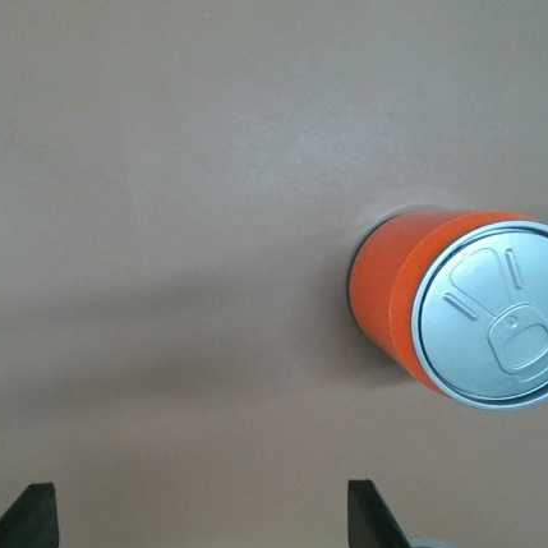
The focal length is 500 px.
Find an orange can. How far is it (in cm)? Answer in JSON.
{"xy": [486, 300], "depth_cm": 41.3}
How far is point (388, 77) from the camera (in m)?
0.565
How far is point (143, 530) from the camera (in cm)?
68.8
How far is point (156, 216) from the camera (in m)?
0.601
